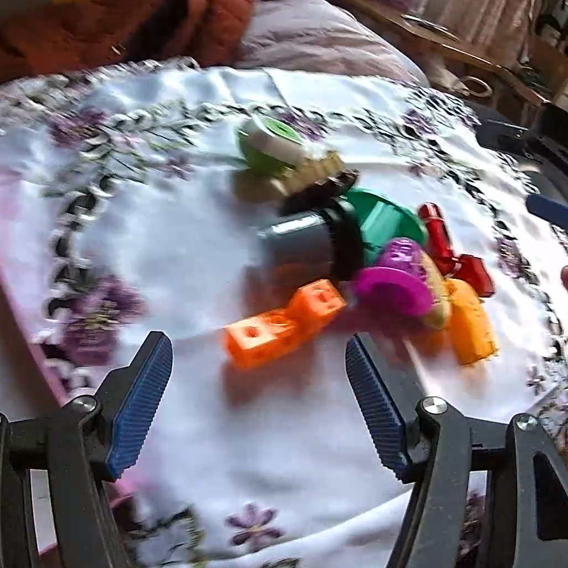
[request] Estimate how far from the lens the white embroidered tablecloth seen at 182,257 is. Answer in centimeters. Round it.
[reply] 23 centimeters.
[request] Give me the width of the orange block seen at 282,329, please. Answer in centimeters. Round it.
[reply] 3 centimeters
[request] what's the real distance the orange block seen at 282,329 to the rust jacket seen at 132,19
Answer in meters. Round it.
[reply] About 0.63 meters.
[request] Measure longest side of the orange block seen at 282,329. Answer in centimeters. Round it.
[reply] Around 7 centimeters long.
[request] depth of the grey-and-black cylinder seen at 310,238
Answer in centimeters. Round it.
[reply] 21 centimeters from the camera.
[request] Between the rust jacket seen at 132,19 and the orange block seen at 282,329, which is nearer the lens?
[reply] Looks like the orange block.
